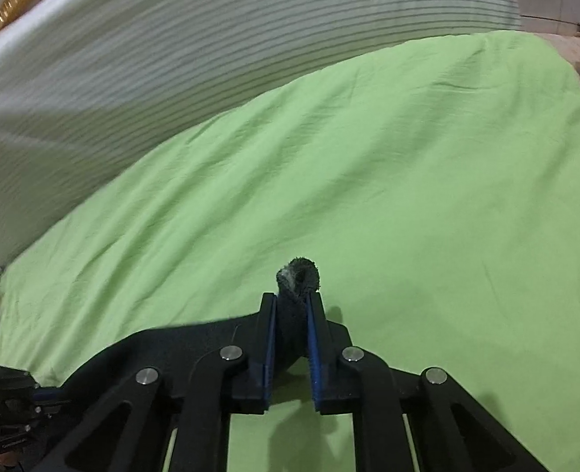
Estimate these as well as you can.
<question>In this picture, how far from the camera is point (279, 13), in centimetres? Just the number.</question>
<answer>22.3</answer>
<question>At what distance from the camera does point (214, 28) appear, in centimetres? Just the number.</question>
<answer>22.3</answer>
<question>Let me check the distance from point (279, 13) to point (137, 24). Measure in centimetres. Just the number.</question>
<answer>15.7</answer>
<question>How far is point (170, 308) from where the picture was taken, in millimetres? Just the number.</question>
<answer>213</answer>
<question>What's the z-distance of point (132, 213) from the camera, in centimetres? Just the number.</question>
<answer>27.4</answer>
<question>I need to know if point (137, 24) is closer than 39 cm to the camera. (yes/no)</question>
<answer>yes</answer>
